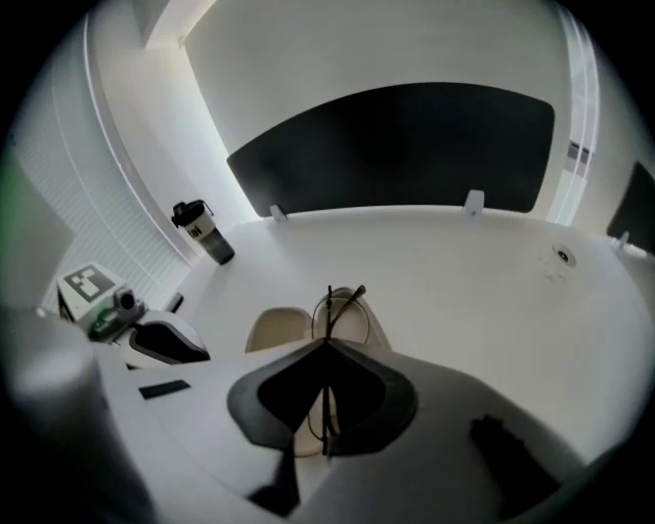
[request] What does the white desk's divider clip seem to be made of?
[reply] The clip looks like it's made of pale plastic or painted metal.
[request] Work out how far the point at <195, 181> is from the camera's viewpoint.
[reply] Close to 18.7in.
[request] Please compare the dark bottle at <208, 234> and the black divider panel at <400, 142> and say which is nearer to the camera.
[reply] The black divider panel, by the look of it.
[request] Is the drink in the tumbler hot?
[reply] Can't tell from the photo.
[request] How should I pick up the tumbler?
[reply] Grip its body and keep it upright.
